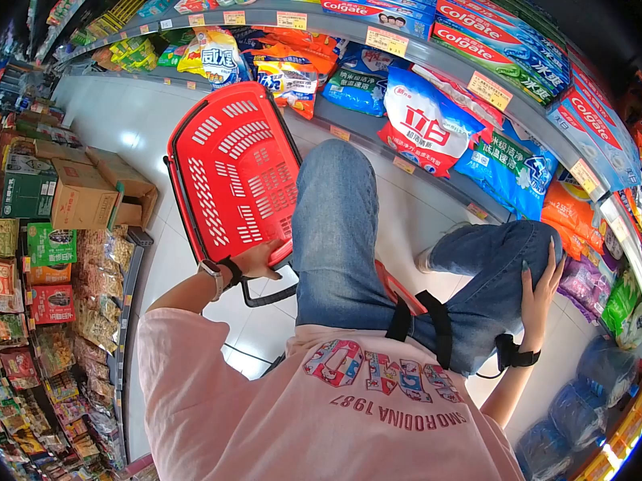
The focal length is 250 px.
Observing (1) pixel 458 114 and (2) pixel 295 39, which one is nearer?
(1) pixel 458 114

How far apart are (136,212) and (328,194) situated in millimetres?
1031

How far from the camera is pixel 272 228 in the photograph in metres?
0.802

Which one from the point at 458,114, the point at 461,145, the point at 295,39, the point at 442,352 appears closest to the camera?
the point at 442,352

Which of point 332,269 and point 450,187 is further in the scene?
point 450,187

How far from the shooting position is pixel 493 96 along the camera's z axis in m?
0.254

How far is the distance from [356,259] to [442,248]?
0.365 meters

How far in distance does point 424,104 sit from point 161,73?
1.207 metres

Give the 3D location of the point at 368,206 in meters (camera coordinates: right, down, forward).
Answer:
(0.076, -0.055, 0.388)

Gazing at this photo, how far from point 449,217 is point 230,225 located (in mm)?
665

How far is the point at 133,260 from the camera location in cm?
83.6

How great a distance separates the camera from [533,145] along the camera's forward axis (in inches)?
15.12

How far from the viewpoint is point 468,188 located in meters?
0.600

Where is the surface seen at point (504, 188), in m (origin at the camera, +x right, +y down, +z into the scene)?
(0.467, -0.136, 0.489)

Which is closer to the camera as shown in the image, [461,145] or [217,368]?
[217,368]

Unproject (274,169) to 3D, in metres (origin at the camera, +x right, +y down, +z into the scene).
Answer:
(-0.153, -0.238, 0.789)

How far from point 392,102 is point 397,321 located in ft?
1.598

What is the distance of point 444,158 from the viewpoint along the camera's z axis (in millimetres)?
541

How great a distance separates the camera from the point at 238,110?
581 mm

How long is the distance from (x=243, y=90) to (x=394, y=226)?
0.596 meters

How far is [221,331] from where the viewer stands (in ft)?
0.995

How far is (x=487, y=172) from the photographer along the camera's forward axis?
1.650 feet

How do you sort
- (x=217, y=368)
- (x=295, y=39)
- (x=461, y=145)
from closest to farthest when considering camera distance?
(x=217, y=368)
(x=461, y=145)
(x=295, y=39)
